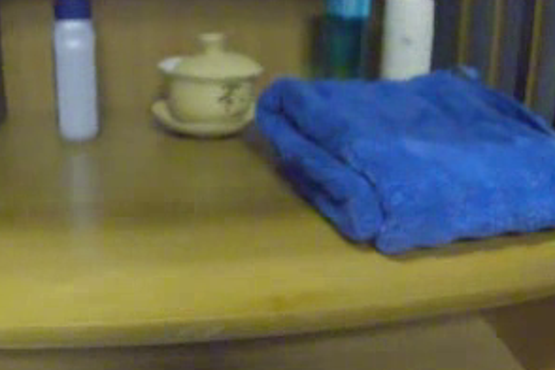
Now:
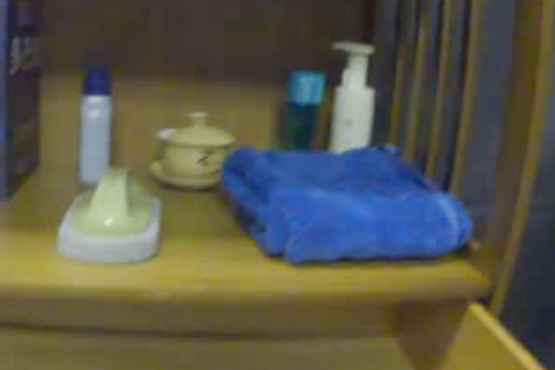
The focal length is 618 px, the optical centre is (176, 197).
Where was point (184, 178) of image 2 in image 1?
[199, 123]
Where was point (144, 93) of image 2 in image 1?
[136, 15]
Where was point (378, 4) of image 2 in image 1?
out of view
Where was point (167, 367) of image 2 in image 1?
out of view
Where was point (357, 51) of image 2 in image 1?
out of view
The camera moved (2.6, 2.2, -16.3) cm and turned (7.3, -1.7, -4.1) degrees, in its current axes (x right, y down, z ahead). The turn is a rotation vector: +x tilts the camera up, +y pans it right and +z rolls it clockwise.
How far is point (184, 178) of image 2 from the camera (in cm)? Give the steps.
Match in image 1: (199, 123)
Lens distortion: too large to triangulate
Estimated depth ≈ 63.5 cm
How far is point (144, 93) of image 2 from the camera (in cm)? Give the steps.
Match in image 1: (136, 15)
Lens distortion: too large to triangulate
Estimated depth ≈ 72.1 cm
